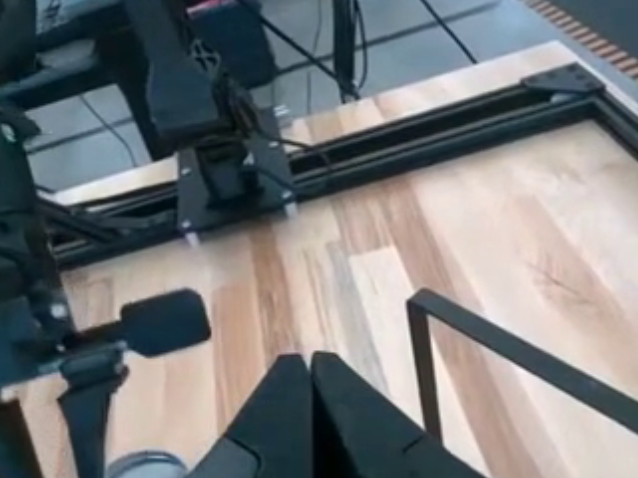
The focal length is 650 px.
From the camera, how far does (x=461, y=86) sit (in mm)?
824

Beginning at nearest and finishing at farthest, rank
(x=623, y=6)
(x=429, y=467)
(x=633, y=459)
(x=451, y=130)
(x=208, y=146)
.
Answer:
(x=429, y=467) < (x=633, y=459) < (x=208, y=146) < (x=451, y=130) < (x=623, y=6)

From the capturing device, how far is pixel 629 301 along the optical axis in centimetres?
50.7

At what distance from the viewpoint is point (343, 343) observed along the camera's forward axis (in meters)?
0.527

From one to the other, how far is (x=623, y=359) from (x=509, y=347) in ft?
0.811

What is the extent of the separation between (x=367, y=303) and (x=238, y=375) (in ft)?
0.411

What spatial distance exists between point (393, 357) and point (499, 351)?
9.77 inches

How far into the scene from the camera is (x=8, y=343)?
0.804 feet

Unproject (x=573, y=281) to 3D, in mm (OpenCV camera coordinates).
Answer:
(195, 34, 534)

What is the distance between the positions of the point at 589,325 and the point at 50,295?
0.387m

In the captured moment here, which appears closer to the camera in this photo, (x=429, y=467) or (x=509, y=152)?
(x=429, y=467)

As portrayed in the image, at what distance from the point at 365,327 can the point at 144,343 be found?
269 millimetres

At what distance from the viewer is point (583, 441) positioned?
423 mm

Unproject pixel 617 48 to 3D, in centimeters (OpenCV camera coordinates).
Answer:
(119.3, -76.8, 284.9)

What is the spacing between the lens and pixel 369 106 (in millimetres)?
838

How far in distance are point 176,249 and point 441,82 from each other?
0.402 m

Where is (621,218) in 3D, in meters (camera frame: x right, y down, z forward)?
(0.250, -0.016, 0.582)

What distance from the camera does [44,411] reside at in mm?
534

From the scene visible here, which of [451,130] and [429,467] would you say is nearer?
[429,467]

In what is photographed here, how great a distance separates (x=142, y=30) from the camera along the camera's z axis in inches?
21.58

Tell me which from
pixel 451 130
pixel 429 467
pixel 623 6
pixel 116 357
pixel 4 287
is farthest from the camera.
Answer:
pixel 623 6

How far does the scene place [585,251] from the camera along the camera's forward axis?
55.8 cm

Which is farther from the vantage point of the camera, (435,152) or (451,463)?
(435,152)
